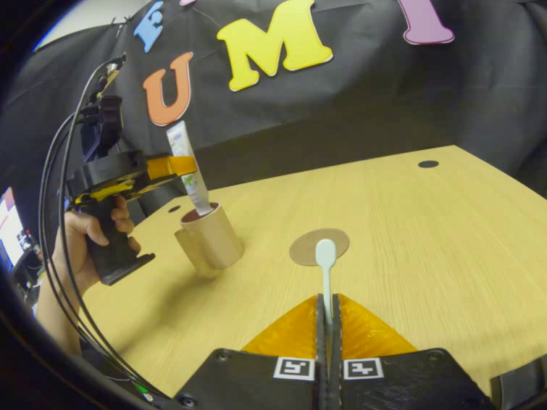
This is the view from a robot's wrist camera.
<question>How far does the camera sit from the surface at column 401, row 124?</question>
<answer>21.2 inches</answer>
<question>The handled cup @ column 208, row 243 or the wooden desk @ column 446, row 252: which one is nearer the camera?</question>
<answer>the wooden desk</answer>
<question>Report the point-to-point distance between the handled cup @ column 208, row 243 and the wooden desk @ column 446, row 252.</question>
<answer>12.3 inches</answer>
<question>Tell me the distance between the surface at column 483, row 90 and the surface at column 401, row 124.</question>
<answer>11.3 inches</answer>
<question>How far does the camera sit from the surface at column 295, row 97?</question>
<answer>24.3 inches</answer>
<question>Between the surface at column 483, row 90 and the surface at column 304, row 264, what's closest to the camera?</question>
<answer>the surface at column 304, row 264</answer>
